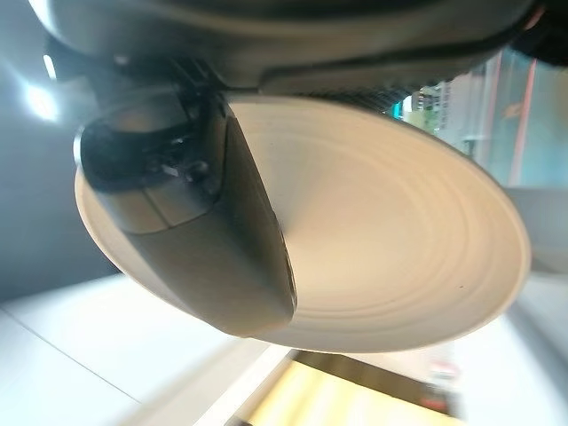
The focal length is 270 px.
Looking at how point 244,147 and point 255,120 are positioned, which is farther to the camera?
point 255,120

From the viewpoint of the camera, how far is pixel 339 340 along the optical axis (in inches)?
7.18

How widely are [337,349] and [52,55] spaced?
195mm

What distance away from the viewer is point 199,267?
0.208ft

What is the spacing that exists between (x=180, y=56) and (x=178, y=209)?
2.7 centimetres

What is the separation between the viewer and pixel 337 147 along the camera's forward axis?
9.6cm

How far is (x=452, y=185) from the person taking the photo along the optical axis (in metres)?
0.10

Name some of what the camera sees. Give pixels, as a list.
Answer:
- plate (399, 240)

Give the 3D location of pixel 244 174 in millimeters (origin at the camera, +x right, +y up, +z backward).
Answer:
(-9, 11, -60)

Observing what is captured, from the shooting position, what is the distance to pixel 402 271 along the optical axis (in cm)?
14.2

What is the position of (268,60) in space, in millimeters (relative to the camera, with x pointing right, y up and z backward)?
(-3, 30, -50)

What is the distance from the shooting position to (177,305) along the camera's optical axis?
17.1cm

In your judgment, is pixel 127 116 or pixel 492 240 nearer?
pixel 127 116

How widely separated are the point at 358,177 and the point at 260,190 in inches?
2.17

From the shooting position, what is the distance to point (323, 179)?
0.11 metres

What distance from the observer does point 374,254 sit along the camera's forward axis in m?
0.14

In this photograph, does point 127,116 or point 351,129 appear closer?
point 127,116

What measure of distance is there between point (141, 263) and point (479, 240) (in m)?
0.17
